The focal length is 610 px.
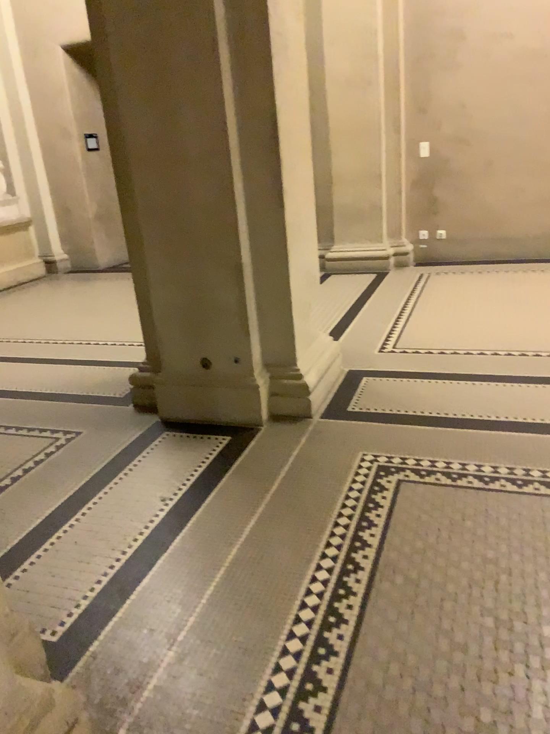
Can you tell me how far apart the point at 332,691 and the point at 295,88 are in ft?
8.60

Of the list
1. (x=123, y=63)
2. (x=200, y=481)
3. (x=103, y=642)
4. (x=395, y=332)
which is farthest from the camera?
(x=395, y=332)

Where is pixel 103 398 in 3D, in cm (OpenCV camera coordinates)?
(-104, 24, 371)

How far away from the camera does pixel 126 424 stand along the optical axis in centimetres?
333

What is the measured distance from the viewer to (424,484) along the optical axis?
2471 mm

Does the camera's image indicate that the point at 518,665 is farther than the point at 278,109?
No

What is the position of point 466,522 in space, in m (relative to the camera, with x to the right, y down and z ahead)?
(0.70, 0.59, 2.21)

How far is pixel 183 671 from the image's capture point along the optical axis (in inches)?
66.5

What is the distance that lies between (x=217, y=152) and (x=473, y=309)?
2647 mm

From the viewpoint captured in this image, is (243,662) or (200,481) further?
(200,481)

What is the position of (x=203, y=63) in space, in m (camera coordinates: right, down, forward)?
(-0.31, -1.29, 2.64)

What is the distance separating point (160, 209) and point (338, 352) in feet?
4.56

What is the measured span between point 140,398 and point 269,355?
0.84m

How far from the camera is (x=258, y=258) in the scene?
3.05 metres

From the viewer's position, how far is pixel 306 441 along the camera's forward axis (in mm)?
2910

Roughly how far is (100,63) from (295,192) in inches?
46.4

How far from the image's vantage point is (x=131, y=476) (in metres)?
2.75

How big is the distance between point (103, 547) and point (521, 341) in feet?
9.54

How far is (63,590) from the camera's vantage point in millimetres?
2047

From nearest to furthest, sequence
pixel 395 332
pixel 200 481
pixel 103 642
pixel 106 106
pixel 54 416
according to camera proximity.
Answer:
pixel 103 642, pixel 200 481, pixel 106 106, pixel 54 416, pixel 395 332

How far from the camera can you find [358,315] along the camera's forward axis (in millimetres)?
4797

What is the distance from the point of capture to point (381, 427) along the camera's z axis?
9.83 ft

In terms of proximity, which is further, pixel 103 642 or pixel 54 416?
pixel 54 416
